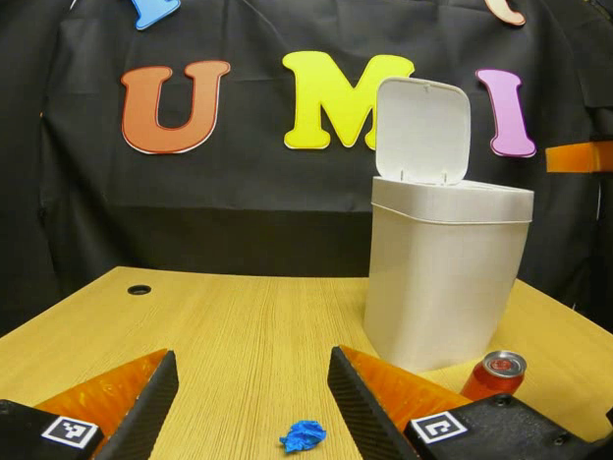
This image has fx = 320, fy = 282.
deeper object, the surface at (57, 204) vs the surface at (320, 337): surface at (57, 204)
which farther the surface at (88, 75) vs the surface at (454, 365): surface at (88, 75)
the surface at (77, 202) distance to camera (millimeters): 671
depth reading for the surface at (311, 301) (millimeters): 603
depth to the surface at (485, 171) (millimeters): 760
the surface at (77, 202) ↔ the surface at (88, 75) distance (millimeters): 414
